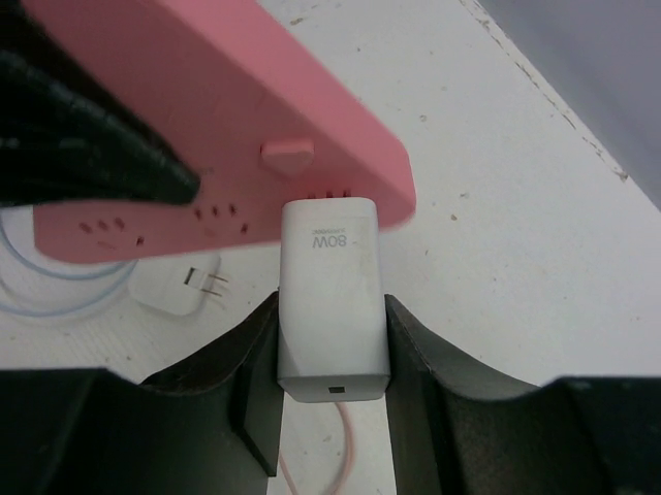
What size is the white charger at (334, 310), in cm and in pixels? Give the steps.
Physical size ≈ 6.3 cm
Edge pixels: (334, 199), (334, 400)
Size in the image = 400 - 199 = 201 px
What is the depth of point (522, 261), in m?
0.401
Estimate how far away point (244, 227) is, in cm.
15.4
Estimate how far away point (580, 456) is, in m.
0.033
